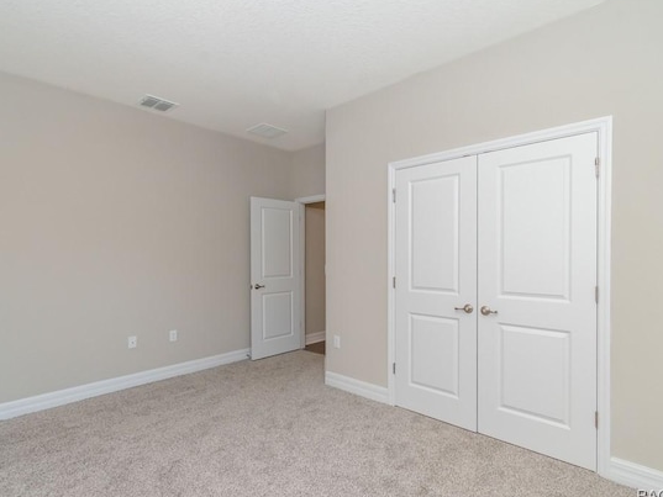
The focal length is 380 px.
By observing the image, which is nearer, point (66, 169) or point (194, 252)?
point (66, 169)

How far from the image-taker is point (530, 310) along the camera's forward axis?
246 centimetres

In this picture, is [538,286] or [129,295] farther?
[129,295]

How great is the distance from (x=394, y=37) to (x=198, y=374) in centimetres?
373

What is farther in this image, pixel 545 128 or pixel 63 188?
pixel 63 188

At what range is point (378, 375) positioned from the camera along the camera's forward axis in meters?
3.34

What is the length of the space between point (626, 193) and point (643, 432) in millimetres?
1321

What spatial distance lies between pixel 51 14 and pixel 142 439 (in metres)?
2.82

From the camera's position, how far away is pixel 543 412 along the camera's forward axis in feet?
7.88

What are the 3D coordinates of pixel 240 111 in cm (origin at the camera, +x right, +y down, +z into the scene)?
(-94, -142, 388)

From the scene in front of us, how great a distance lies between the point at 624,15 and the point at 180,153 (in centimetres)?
393

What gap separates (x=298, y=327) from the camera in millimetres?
5213

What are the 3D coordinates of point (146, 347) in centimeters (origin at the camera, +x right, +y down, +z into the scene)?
(-191, 102, 390)

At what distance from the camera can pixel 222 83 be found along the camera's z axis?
3.23 m

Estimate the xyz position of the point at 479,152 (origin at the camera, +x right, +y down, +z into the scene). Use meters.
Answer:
(1.07, -0.69, 2.71)

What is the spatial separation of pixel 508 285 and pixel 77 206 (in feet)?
12.1

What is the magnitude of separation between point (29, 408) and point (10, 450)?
28.1 inches

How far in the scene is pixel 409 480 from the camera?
214 cm

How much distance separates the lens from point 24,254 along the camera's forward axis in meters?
3.14

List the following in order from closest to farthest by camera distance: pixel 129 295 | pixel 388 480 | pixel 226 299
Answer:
pixel 388 480 → pixel 129 295 → pixel 226 299

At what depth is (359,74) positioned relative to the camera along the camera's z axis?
307 cm

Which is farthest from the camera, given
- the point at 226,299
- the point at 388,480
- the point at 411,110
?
the point at 226,299

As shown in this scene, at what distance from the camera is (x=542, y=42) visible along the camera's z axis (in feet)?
7.95
